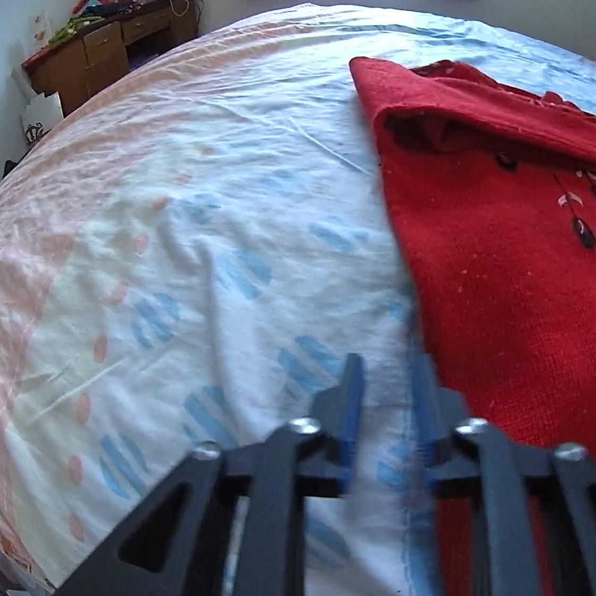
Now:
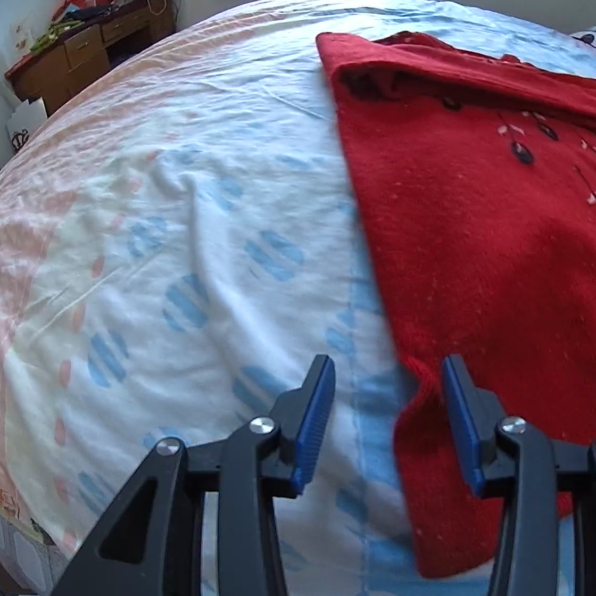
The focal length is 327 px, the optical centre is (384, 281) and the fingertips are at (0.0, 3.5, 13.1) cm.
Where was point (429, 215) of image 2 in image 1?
[495, 322]
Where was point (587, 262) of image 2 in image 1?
out of view
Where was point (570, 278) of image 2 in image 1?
out of view
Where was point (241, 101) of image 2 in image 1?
[264, 136]
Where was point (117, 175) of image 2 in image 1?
[119, 226]
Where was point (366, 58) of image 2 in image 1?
[415, 100]
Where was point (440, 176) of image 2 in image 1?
[505, 266]
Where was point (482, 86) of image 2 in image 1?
[540, 142]
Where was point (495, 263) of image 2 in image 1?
[562, 391]
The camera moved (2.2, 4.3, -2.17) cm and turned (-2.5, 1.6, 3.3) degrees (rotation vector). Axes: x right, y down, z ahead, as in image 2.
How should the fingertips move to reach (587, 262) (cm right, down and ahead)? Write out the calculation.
Match in image 1: out of view, so can't triangulate
Depth ≈ 14.7 cm
Right of the camera ≈ 10.6 cm
Down from the camera ≈ -1.0 cm
From the fingertips = (right, down, depth) − fingertips = (10.6, -1.0, 14.7) − (0.0, 3.5, 13.1) = (10.6, -4.5, 1.6) cm
Is that point where the fingertips would close? no
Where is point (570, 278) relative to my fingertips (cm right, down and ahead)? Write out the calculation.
Match in image 1: out of view, so can't triangulate
Depth ≈ 14.1 cm
Right of the camera ≈ 9.1 cm
Down from the camera ≈ -0.1 cm
From the fingertips = (right, down, depth) − fingertips = (9.1, -0.1, 14.1) − (0.0, 3.5, 13.1) = (9.1, -3.6, 1.0) cm
Is that point where the fingertips would close? no
